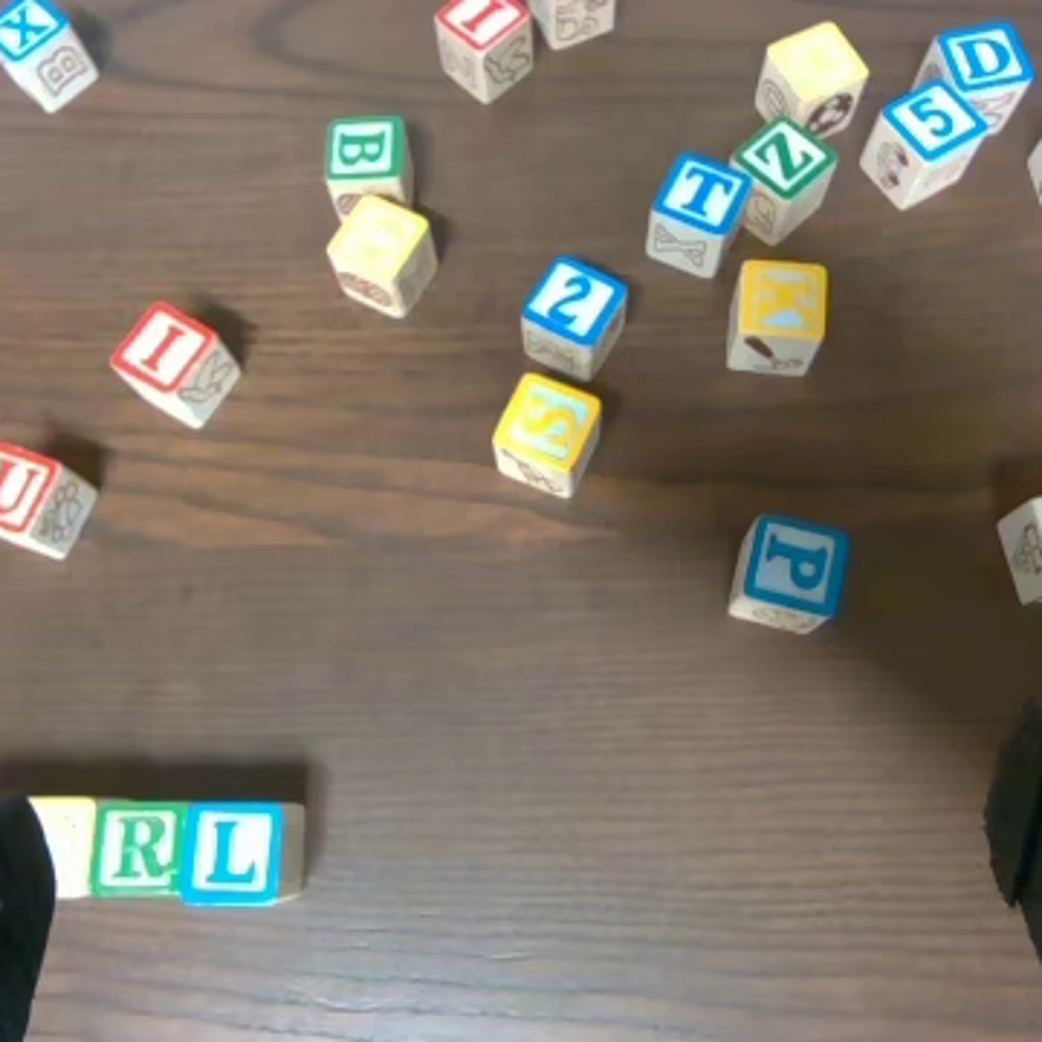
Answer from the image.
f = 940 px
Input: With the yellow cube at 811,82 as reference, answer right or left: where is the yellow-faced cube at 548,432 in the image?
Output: Left.
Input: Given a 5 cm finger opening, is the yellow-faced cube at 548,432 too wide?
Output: No.
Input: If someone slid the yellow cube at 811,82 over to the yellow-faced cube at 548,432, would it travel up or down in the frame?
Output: Down.
